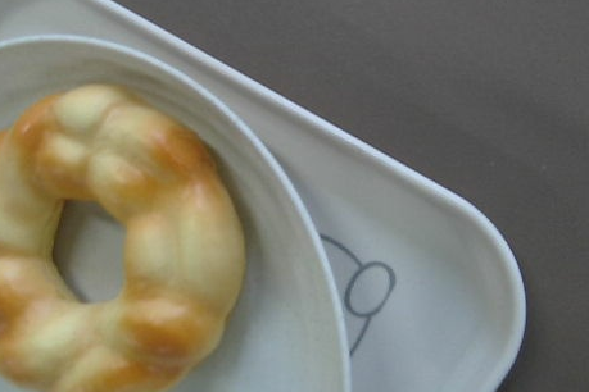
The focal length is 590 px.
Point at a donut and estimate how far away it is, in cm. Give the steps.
Pixel: (86, 144)
Edge pixels: (19, 118), (175, 383)
Span in the image = √((175 − 19)² + (383 − 118)²) = 308 px
Real span ≈ 9.8 cm
Distance = focal length × real span / span in the image = 590 × 9.8 / 308 = 18.8 cm
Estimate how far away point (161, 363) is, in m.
0.176
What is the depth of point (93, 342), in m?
0.184
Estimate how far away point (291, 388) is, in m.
0.184
